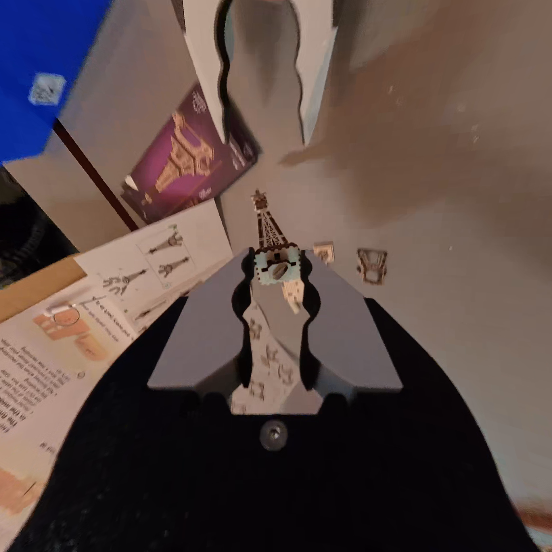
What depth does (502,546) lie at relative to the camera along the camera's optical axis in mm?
38

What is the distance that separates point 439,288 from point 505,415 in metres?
0.266

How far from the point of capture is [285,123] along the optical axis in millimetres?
247

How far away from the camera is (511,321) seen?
287 mm

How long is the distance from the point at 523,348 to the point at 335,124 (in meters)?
0.365

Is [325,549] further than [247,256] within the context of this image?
No

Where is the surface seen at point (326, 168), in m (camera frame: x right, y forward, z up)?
(0.057, 0.258, 0.120)

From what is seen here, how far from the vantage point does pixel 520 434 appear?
1.228ft

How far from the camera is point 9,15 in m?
0.185

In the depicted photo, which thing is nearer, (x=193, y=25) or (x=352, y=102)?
(x=193, y=25)

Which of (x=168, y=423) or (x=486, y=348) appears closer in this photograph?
(x=168, y=423)

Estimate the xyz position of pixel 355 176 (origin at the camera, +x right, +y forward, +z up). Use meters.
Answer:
(0.088, 0.254, 0.110)

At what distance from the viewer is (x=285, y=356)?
0.417m

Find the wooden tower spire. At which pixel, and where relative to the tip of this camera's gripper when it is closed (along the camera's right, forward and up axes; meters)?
[268, 230], offset (-0.005, 0.008, 0.017)

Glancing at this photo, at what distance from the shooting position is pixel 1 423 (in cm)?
23.4

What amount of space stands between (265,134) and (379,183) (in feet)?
0.450

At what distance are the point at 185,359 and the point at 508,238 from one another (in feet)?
1.080

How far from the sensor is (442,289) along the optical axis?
0.292 meters
